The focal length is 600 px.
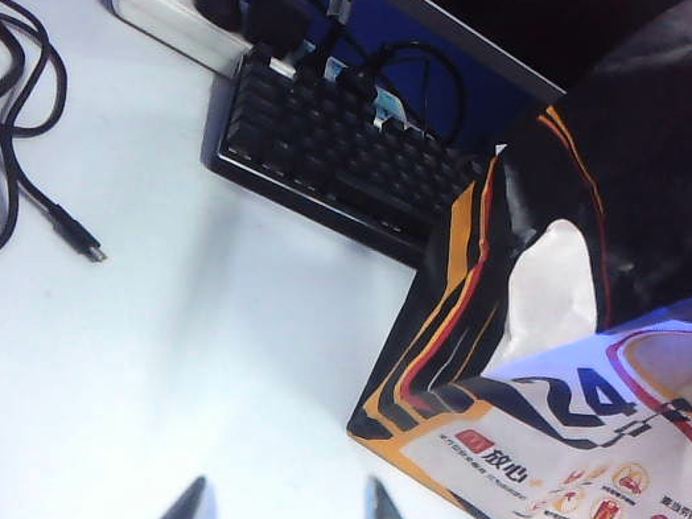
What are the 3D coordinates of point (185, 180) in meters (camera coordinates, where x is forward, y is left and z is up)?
(0.365, 0.098, 0.048)

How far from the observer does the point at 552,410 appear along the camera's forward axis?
0.764 ft

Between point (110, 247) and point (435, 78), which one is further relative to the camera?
point (435, 78)

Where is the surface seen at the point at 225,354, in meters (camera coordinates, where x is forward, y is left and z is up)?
(0.290, 0.058, -0.046)

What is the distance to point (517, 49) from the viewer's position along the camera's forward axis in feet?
1.472

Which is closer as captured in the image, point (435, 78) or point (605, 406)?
point (605, 406)

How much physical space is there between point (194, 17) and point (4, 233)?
0.266m

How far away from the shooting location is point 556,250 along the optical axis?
0.744 ft

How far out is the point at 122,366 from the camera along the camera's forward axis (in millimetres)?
254

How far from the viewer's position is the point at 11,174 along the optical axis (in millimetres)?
281

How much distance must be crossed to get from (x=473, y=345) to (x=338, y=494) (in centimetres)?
9.5

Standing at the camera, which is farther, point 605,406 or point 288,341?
point 288,341

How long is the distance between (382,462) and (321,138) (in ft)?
0.756

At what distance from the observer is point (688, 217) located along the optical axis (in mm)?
187

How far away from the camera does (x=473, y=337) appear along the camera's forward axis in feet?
0.799

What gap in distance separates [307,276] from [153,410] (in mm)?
141

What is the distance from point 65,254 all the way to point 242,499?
0.446 feet

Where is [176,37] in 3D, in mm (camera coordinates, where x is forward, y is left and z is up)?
(466, 132, 173)

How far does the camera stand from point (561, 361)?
0.209m

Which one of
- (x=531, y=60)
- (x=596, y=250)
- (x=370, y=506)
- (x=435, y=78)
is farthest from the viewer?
(x=435, y=78)

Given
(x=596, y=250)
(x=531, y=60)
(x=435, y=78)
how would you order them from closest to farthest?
(x=596, y=250) → (x=531, y=60) → (x=435, y=78)

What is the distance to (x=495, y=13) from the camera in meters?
0.428

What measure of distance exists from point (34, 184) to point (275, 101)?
0.183 meters
